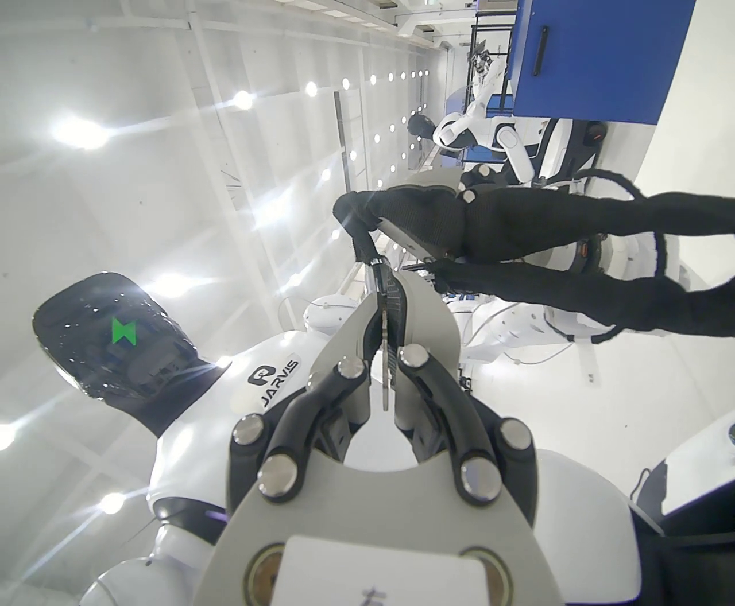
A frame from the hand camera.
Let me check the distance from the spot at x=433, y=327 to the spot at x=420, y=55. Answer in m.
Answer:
Estimated: 8.720 meters.
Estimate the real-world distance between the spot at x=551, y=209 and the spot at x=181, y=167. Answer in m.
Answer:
They're about 3.808 meters apart.
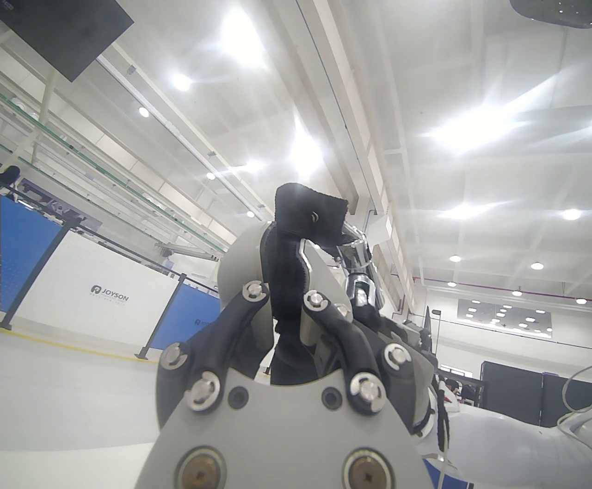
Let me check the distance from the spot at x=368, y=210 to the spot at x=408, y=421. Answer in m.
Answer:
Estimated: 6.620 meters.
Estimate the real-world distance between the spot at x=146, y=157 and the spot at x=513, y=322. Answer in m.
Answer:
They're about 11.000 meters apart.
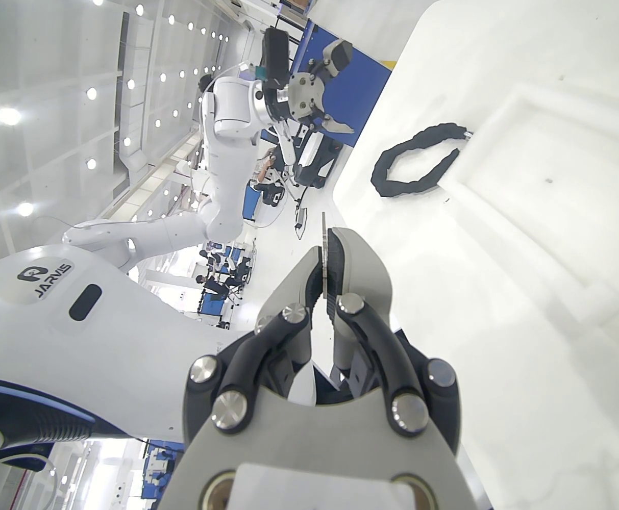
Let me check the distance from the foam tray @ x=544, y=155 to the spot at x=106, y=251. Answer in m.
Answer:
Estimated: 0.779 meters.
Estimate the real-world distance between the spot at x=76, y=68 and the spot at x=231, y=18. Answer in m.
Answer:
They're about 4.245 meters apart.
